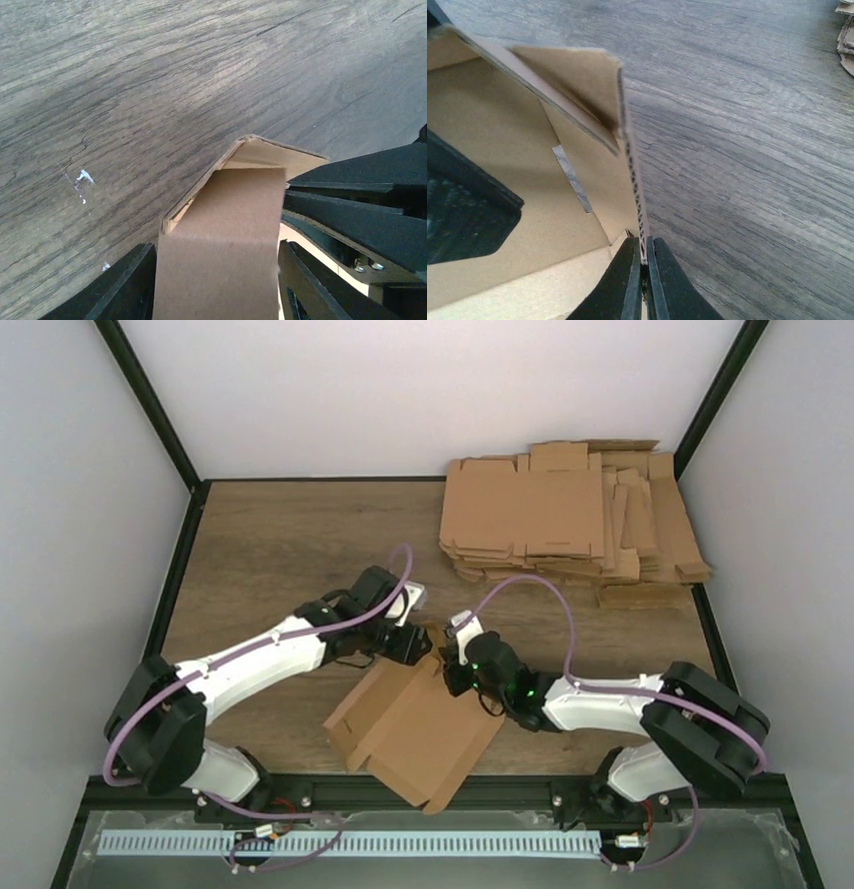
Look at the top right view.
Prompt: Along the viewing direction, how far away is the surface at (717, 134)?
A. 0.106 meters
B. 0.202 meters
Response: B

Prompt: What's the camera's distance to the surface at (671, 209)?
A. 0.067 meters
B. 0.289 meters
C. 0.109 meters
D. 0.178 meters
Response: D

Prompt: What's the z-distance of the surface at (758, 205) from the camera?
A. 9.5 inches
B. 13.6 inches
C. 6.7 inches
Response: C

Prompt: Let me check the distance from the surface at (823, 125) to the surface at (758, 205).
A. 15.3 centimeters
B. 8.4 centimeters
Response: B

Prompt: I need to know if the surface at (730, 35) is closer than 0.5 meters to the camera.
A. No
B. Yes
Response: B

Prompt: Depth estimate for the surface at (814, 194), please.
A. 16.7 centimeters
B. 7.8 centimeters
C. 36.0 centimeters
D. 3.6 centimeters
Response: A

